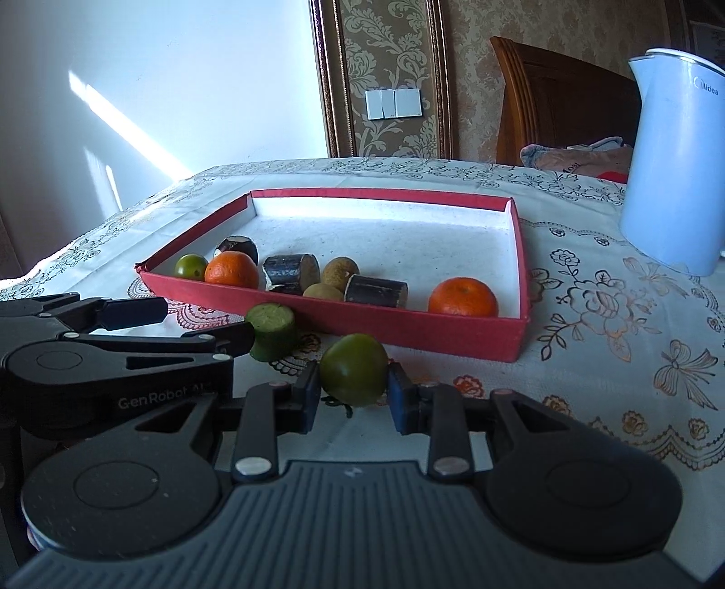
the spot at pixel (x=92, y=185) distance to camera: 80.3 centimeters.
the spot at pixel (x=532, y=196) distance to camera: 40.2 centimeters.
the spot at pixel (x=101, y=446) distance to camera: 5.1 centimeters.
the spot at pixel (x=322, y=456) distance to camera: 14.9 centimeters.
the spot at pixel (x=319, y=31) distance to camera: 73.0 centimeters.
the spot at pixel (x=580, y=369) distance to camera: 16.7 centimeters.
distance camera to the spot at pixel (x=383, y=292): 20.1 centimeters.
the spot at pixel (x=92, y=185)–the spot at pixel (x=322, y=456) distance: 112.2 centimeters.
